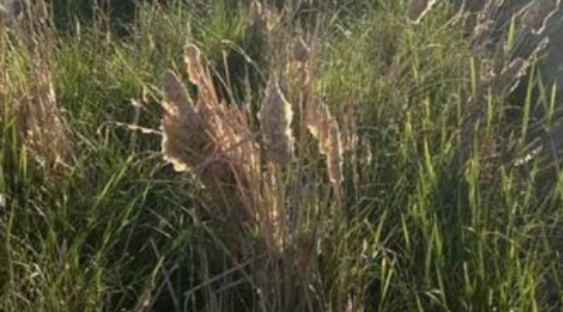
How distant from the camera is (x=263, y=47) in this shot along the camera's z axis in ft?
12.3

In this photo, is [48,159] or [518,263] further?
[48,159]

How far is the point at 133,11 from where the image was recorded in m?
4.78

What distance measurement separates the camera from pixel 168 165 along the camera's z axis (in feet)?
11.3

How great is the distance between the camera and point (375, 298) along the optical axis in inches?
118

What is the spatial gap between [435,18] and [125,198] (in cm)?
111

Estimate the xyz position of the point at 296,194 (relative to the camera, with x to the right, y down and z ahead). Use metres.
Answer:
(0.03, 0.07, 2.54)

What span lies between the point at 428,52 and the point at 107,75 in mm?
829

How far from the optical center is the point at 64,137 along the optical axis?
328 cm

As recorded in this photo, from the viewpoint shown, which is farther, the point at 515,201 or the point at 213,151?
the point at 515,201

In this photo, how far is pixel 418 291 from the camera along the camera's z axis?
115 inches

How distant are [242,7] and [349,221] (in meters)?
1.21

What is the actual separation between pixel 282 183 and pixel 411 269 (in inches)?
26.6

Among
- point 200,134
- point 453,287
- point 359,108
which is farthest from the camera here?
point 359,108

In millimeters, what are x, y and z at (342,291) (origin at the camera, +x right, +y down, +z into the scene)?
(104, 232, 2525)

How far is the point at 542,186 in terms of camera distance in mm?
3548

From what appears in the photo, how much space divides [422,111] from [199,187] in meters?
0.93

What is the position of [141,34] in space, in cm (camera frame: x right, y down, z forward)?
(-38, -33, 399)

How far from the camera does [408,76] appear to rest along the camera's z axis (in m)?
3.69

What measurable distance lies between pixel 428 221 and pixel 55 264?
0.76 meters

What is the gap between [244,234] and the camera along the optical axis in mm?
2817

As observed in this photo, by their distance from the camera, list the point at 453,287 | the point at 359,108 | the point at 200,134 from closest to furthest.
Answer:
the point at 200,134 → the point at 453,287 → the point at 359,108
